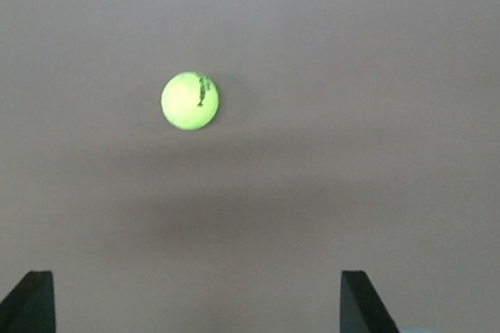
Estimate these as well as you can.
the ball width across - 7 cm.
distance from camera to the ball - 54 cm.
